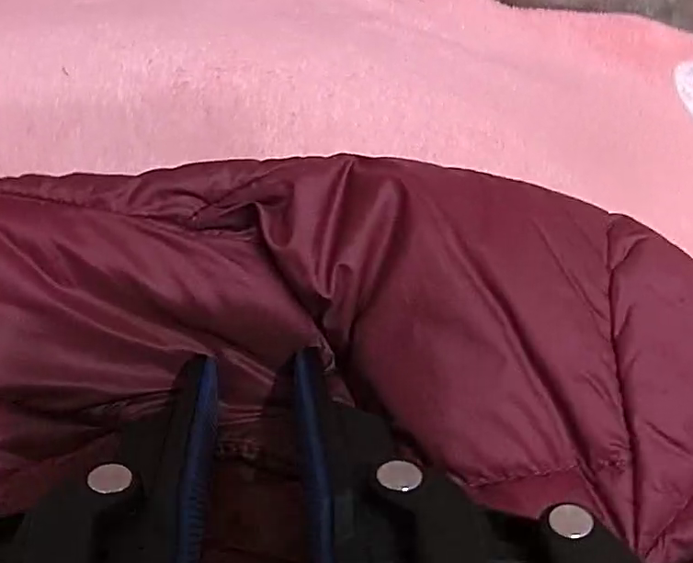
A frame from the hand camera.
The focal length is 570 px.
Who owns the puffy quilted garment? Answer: Can't tell from the photo.
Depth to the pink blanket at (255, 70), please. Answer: 16.6 cm
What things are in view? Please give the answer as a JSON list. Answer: ["maroon quilted puffer garment", "pink fuzzy fabric", "black gripper with blue-lined fingers"]
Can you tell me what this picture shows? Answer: A black gripper with blue-lined fingers is positioned over a shiny maroon quilted puffer garment lying on a fuzzy pink fabric.
